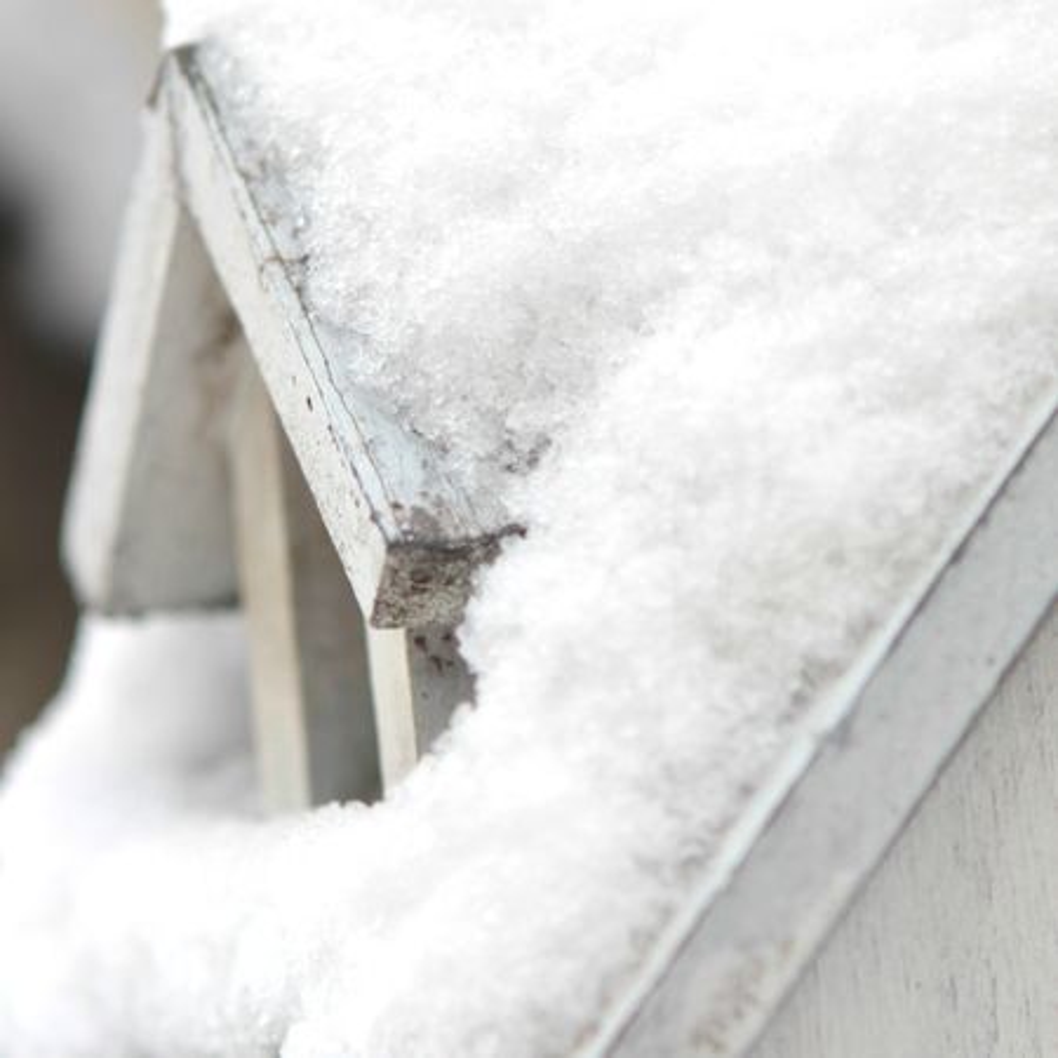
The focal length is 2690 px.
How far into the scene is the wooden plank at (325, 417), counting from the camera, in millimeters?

roughly 306 mm

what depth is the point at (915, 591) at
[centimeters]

roughly 28.4 cm

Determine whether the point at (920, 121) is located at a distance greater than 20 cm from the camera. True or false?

true

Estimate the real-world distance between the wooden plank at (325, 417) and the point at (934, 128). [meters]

roughly 0.079 m

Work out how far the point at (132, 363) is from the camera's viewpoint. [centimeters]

roughly 38.9 cm

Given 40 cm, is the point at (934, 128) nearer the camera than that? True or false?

true

